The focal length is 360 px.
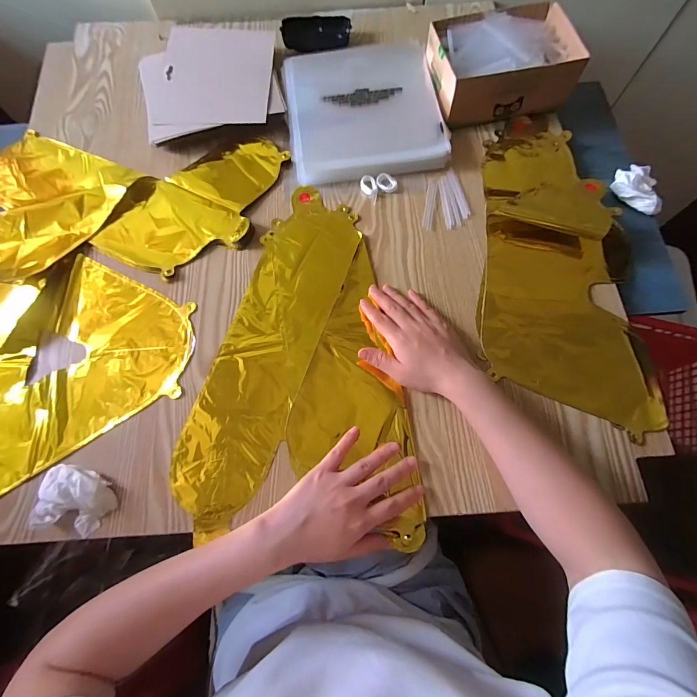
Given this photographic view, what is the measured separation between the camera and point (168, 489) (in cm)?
38.5

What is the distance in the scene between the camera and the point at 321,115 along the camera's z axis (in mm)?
512

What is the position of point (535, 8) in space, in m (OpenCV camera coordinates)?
(0.273, -0.498, 0.517)

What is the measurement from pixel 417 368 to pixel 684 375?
0.753 m

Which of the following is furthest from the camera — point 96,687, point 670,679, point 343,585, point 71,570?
point 71,570

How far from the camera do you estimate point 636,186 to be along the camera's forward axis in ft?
1.576

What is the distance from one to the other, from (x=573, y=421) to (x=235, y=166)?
54.9cm

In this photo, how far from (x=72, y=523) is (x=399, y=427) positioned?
1.189 ft

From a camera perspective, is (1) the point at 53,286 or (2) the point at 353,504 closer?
(2) the point at 353,504

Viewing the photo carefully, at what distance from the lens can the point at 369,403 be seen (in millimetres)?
404

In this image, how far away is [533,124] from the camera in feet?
1.718

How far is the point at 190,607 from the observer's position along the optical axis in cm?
30.5

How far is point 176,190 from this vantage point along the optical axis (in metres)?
0.508

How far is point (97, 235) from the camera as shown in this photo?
1.607 ft

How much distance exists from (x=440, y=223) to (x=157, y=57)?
517mm

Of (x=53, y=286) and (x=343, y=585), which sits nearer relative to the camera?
(x=343, y=585)

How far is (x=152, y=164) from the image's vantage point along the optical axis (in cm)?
53.4

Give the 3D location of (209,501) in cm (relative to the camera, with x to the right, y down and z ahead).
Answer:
(-14.8, 16.3, 38.1)

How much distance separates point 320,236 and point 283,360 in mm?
177

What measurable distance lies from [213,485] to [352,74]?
0.598 metres

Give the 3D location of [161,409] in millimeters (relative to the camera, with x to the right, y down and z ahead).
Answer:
(-217, 71, 415)

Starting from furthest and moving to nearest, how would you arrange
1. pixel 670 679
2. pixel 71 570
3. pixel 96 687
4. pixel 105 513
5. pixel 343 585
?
pixel 71 570
pixel 343 585
pixel 105 513
pixel 96 687
pixel 670 679

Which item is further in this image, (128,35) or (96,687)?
(128,35)
